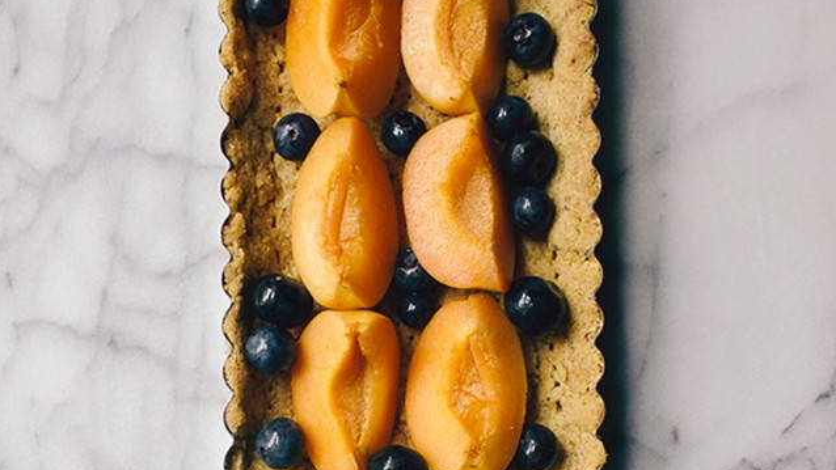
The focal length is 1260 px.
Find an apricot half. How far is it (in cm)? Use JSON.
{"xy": [343, 217], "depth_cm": 35.6}
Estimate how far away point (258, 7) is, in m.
0.365
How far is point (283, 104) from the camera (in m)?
0.376
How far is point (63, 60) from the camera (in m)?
0.412
